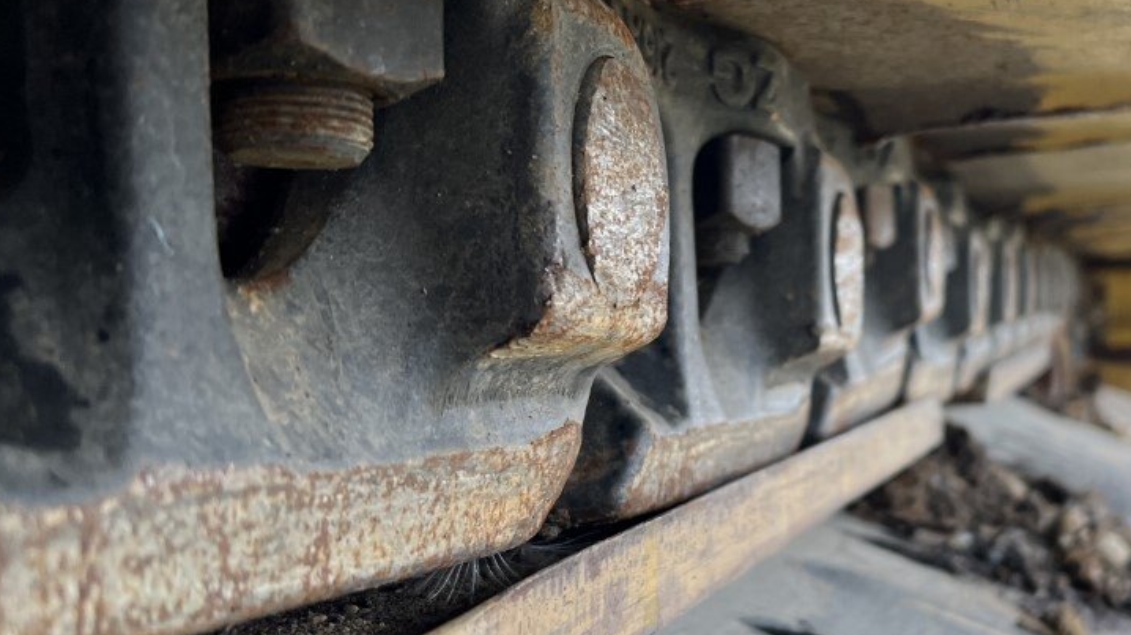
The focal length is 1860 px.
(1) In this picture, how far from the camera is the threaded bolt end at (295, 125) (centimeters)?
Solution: Roughly 23.5 centimetres.
